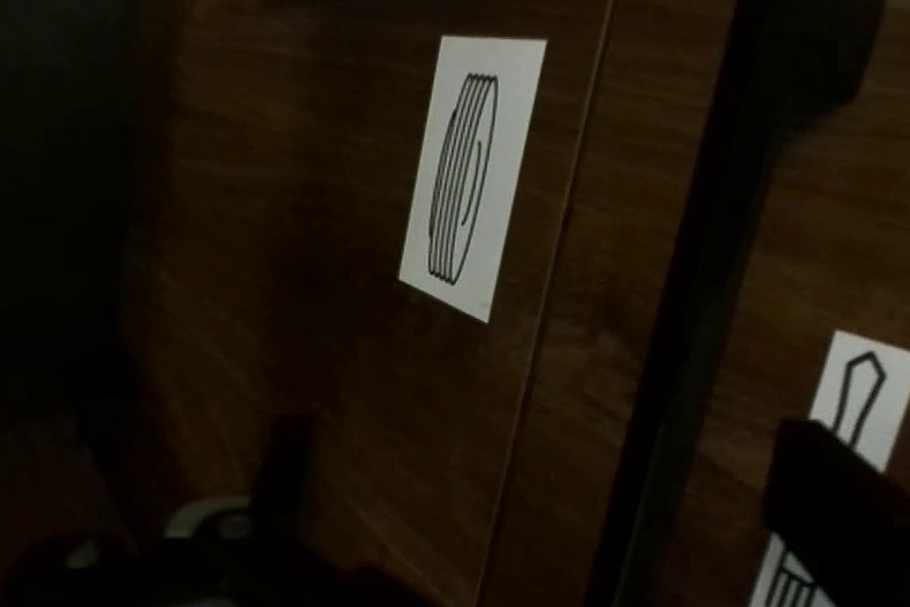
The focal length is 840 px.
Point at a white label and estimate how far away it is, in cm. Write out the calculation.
Position in the image: (486, 80)
Edges: (443, 300), (494, 38)
Apparent size = √((494 - 443)² + (300 - 38)²) = 267 px
Real size ≈ 9.4 cm
Distance = focal length · real size / apparent size = 840 · 9.4 / 267 = 29.6 cm
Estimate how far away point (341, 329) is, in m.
0.389
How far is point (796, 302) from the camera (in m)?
0.194
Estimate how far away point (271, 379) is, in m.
0.457
